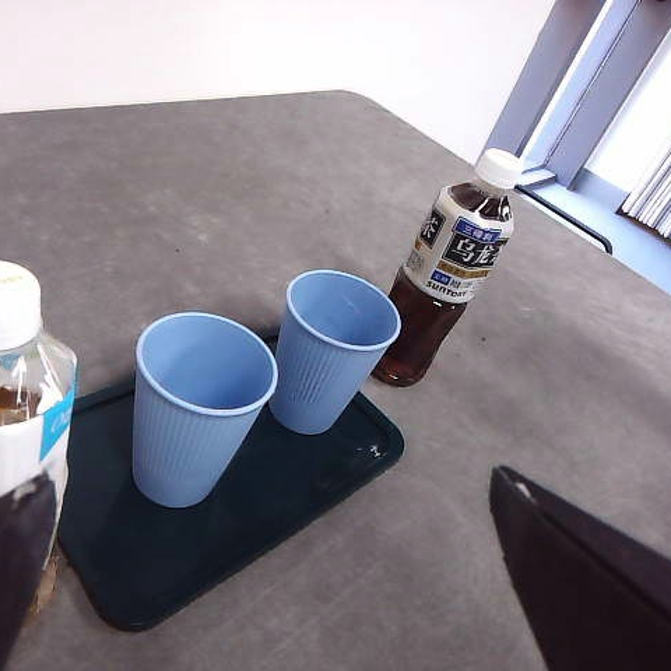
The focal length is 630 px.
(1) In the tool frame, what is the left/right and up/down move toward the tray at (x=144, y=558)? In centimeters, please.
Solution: left 8.0 cm, then down 19.1 cm
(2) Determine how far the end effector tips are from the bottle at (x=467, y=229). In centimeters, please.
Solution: 38.8 cm
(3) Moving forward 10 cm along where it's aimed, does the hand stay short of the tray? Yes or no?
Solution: yes
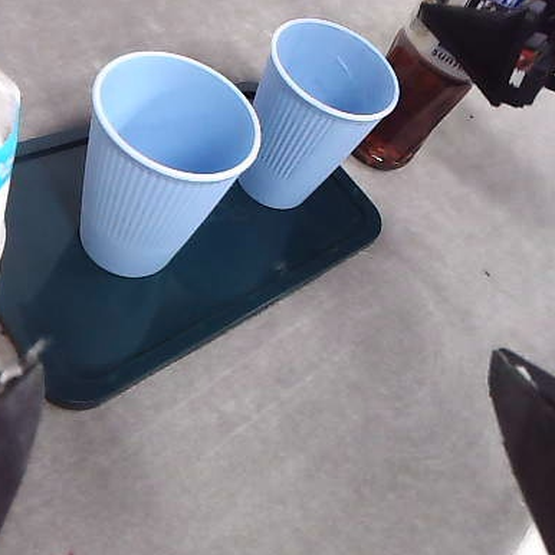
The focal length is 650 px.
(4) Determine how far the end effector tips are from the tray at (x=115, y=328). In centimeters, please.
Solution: 25.3 cm
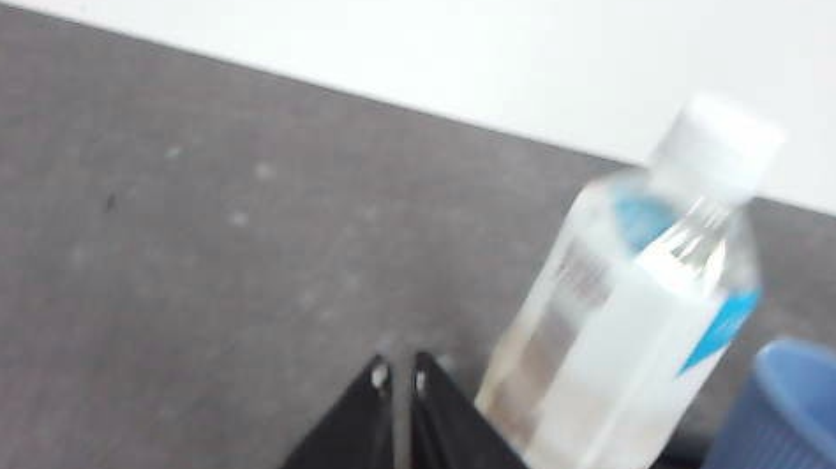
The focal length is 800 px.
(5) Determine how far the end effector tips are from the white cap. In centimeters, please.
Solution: 14.5 cm
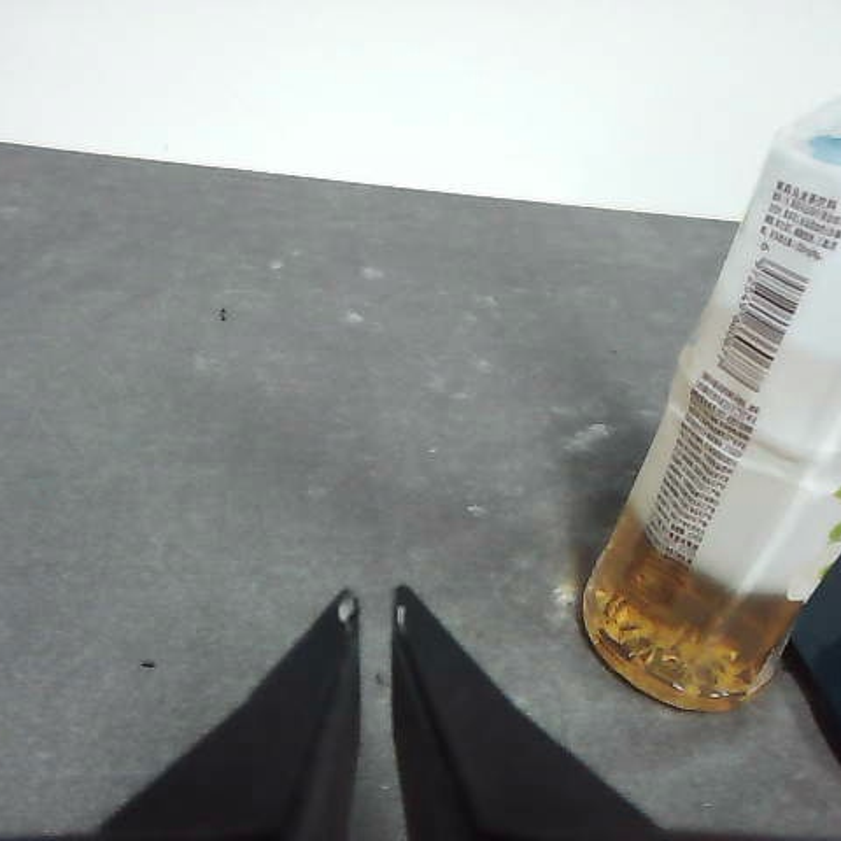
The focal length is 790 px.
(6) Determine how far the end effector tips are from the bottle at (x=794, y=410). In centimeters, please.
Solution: 13.4 cm
